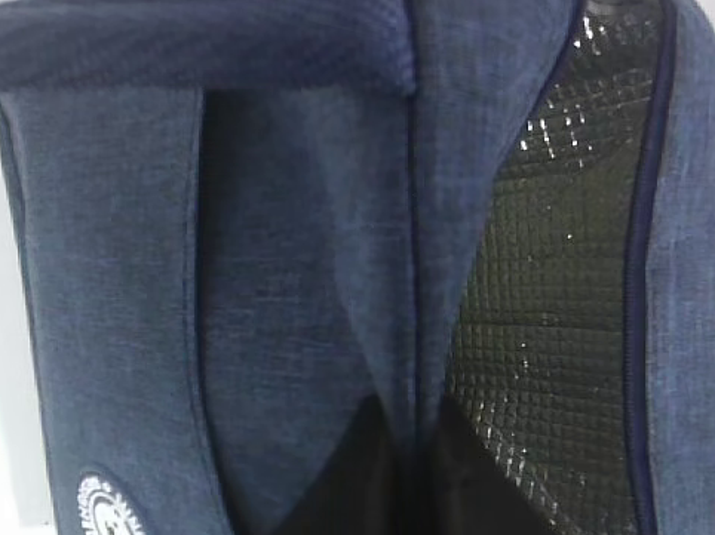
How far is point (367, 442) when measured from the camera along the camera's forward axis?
0.099 metres

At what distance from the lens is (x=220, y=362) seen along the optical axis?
0.148m

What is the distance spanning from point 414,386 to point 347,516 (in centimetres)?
2.7

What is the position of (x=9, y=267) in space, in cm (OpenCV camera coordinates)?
(-13.6, 0.0, 29.7)

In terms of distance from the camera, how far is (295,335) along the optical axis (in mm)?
138

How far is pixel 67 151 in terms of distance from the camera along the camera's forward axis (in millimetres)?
168

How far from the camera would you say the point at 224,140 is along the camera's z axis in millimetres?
142

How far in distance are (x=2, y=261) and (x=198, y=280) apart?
180 millimetres

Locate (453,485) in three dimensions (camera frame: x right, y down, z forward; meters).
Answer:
(0.012, 0.026, 0.088)

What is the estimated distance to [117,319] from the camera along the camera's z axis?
0.539 ft

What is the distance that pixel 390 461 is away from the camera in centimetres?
9.5

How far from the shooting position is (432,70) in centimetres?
10.3

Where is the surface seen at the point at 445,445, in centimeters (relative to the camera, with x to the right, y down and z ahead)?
(1.2, 2.4, 9.8)

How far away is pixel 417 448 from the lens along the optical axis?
0.099 meters
